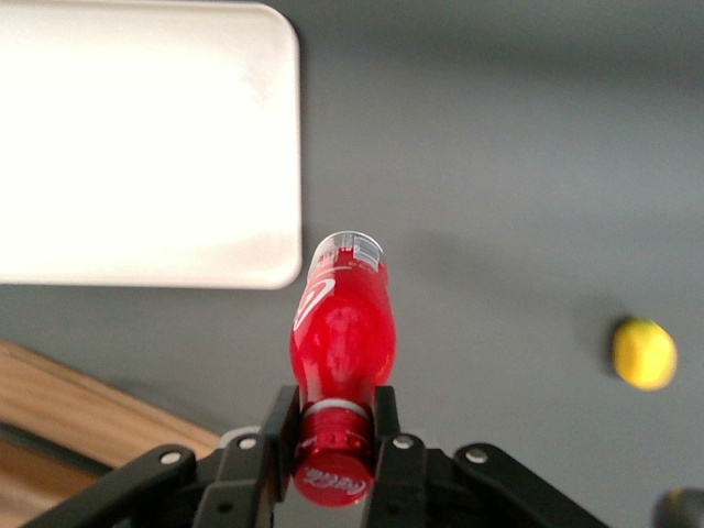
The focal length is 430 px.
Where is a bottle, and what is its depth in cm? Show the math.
Position in the image: (343, 334)
Endpoints: (293, 369), (391, 369)
Size in pixels = 391 − 293 = 98 px
Physical size ≈ 4.1 cm
Distance = focal length × physical size / size in pixels = 430 × 4.1 / 98 = 18.0 cm
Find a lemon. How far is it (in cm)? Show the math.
Position in the image: (644, 351)
Endpoints: (645, 319), (645, 389)
Size in pixels = 389 − 319 = 70 px
Physical size ≈ 8.0 cm
Distance = focal length × physical size / size in pixels = 430 × 8.0 / 70 = 49.1 cm
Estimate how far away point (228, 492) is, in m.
0.087
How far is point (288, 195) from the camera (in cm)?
42.8
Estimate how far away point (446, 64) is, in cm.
39.5
